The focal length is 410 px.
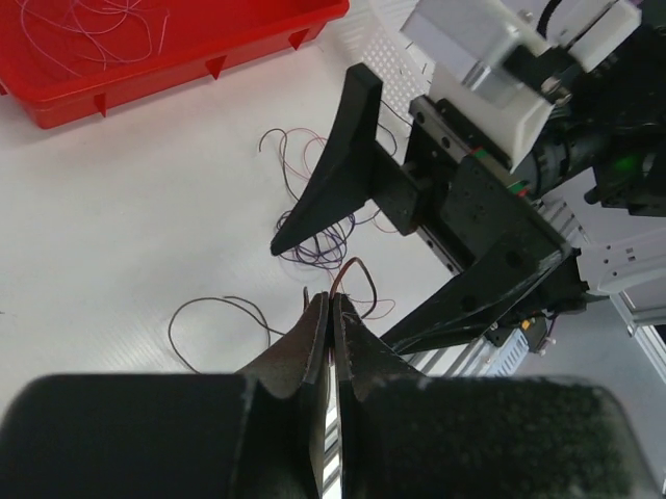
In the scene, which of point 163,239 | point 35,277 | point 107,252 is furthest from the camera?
point 163,239

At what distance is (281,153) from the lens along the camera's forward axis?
53.0 cm

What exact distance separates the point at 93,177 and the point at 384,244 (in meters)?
0.359

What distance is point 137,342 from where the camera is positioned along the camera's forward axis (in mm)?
388

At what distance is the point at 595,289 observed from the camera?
0.519 metres

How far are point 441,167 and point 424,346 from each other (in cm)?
9.3

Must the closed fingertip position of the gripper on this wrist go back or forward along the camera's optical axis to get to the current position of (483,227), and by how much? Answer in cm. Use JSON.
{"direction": "forward", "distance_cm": 4.5}

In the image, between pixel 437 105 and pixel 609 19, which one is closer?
pixel 609 19

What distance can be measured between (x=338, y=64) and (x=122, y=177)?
37.4cm

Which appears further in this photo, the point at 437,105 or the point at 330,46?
the point at 330,46

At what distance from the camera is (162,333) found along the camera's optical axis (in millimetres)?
401

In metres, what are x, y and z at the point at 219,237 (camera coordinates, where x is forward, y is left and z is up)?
(0.457, 0.130, 0.021)

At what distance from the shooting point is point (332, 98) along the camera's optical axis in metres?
0.603

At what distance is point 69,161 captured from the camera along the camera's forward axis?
402 millimetres

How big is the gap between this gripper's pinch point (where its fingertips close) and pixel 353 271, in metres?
0.385

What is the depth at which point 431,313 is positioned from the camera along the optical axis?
0.655ft

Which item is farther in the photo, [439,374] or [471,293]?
[439,374]

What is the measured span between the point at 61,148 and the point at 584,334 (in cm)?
84.6

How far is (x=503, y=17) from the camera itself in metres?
0.132

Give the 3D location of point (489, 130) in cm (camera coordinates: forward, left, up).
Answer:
(17.8, -6.8, 5.5)

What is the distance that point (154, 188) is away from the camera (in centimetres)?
43.6

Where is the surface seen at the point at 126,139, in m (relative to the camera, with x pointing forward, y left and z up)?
(0.436, 0.225, 0.125)

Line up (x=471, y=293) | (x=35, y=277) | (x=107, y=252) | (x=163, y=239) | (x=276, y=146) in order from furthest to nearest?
(x=276, y=146)
(x=163, y=239)
(x=107, y=252)
(x=35, y=277)
(x=471, y=293)

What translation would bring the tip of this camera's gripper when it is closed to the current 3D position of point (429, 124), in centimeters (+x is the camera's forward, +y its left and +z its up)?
(5.0, -4.8, 8.2)

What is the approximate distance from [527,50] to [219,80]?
18.18 inches

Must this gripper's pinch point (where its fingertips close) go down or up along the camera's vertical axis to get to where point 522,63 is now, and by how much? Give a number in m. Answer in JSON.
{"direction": "up", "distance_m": 0.081}

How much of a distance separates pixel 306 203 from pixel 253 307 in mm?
241
